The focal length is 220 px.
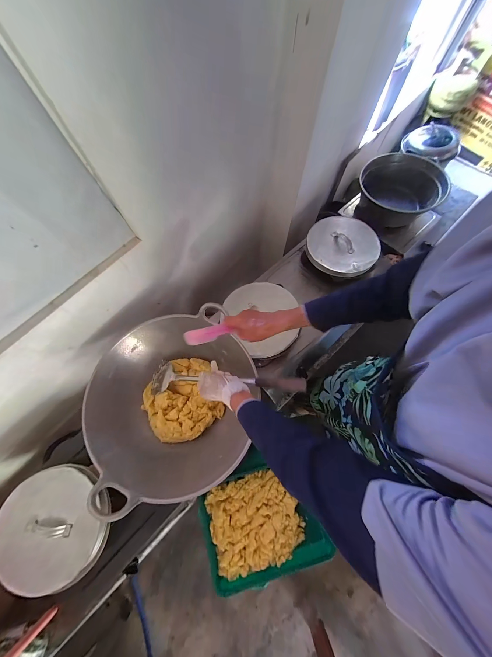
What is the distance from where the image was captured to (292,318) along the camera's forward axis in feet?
1.474

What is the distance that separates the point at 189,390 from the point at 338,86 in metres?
1.022

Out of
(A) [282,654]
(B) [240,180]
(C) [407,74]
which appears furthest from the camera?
(C) [407,74]

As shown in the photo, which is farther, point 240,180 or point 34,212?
point 240,180

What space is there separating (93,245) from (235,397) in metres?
0.457

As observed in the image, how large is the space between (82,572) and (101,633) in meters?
0.773

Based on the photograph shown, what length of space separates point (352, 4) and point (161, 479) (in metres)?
1.098

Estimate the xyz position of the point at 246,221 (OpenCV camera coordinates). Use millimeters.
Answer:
(2, -424, 880)

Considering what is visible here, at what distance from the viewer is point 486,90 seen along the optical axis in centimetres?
132.2

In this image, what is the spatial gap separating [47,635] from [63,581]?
1.059 feet

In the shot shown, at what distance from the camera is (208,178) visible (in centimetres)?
70.1

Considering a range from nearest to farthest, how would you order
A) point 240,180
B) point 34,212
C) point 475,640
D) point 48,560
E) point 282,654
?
point 475,640
point 34,212
point 48,560
point 240,180
point 282,654

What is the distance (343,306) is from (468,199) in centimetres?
119.2

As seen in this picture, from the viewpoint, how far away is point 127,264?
0.589m

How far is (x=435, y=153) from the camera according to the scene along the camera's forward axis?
91.7cm

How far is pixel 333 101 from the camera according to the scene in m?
0.726

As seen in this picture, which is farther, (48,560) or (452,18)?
(452,18)

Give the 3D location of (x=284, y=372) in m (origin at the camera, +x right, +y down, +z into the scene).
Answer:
(0.129, 0.146, 0.743)

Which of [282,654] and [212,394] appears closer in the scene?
[212,394]

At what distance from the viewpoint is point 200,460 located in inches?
22.61

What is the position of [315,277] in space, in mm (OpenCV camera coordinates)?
(268, -197, 850)

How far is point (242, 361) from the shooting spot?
65.3 centimetres

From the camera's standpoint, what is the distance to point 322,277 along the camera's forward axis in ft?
2.782
